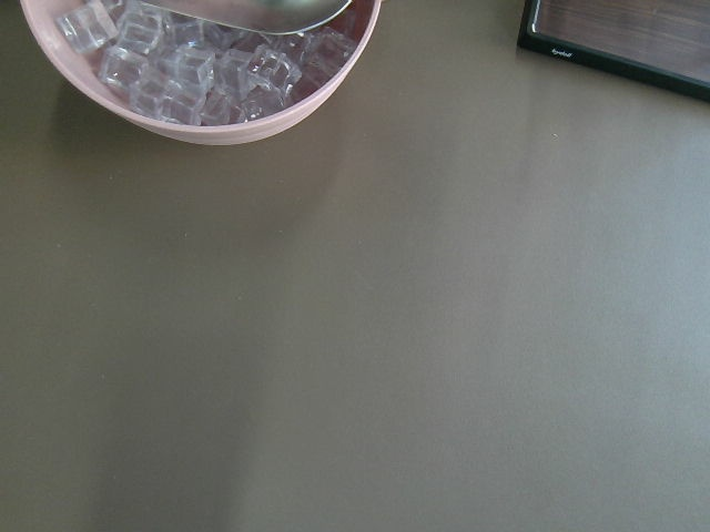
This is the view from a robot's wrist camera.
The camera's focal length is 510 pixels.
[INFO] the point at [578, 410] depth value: 367 mm
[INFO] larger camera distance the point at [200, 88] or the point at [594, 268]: the point at [594, 268]
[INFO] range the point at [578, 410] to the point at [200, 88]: 338 mm
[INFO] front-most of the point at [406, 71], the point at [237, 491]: the point at [237, 491]
